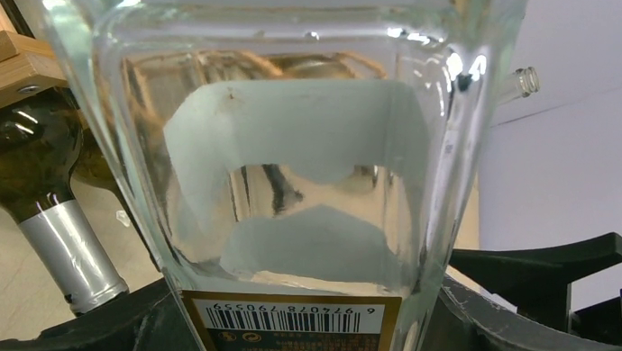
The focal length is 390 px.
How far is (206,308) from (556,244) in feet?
3.084

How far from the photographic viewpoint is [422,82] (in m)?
0.061

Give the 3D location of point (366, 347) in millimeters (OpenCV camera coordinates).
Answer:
(13, 40, 89)

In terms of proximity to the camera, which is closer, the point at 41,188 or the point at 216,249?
the point at 216,249

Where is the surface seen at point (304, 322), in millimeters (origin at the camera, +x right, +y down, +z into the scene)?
(-1, 32, 84)

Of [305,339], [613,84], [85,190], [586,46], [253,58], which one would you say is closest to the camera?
[253,58]

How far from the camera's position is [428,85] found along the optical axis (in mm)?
62

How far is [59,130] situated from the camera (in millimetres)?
216

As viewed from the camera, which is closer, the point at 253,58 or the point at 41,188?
the point at 253,58

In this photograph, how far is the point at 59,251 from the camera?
213 millimetres

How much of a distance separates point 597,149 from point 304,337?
0.997 meters

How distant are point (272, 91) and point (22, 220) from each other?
0.209 metres

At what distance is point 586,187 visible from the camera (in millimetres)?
822

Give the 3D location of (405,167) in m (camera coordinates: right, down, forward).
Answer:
(0.017, -0.001, 0.068)

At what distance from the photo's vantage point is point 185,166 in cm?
6.9

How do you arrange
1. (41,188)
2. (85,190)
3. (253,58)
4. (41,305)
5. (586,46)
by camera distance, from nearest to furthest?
1. (253,58)
2. (41,188)
3. (41,305)
4. (85,190)
5. (586,46)

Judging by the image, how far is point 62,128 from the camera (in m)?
0.217

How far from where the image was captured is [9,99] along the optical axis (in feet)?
0.530

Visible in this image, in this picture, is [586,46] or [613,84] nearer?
[586,46]

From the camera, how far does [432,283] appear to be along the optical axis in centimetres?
8.5

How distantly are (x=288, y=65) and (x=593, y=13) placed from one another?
874 mm

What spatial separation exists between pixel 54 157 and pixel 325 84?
20.6 cm

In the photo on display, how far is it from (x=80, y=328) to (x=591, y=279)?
93.0cm
